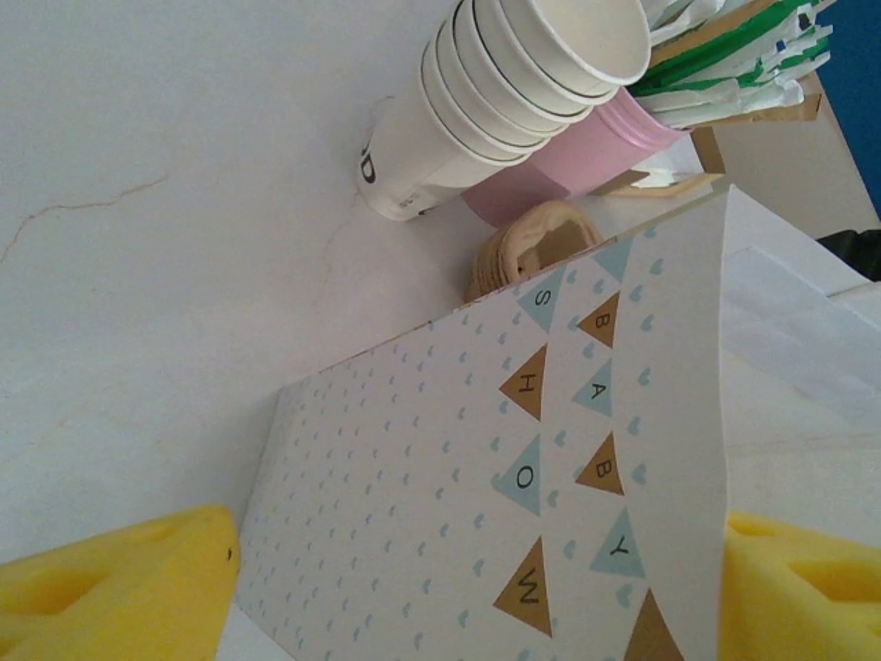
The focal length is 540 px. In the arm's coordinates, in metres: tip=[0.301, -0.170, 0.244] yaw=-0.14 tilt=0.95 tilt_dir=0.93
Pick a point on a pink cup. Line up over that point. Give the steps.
Pink cup: at (620, 134)
Spot straight below the gripper: (200, 529)
Gap right in the picture ≈ 0.191 m
Gap up in the picture ≈ 0.231 m
Picture right, in the arm's axes = (cos(yaw), sin(yaw)) = (cos(-0.14), sin(-0.14)) = (0.990, -0.140)
Picture up, in the arm's axes = (-sin(yaw), cos(yaw)) = (0.140, 0.990)
Move = gap right · picture right + gap up · picture up = 0.191 · (0.990, -0.140) + 0.231 · (0.140, 0.990) = (0.221, 0.202) m
Goal = tip + move = (0.301, -0.170) + (0.221, 0.202) = (0.522, 0.032) m
Distance to move = √(0.221² + 0.202²) = 0.299 m
Lined up to begin with (within 0.02 m)? 0.299 ≥ 0.02, so no
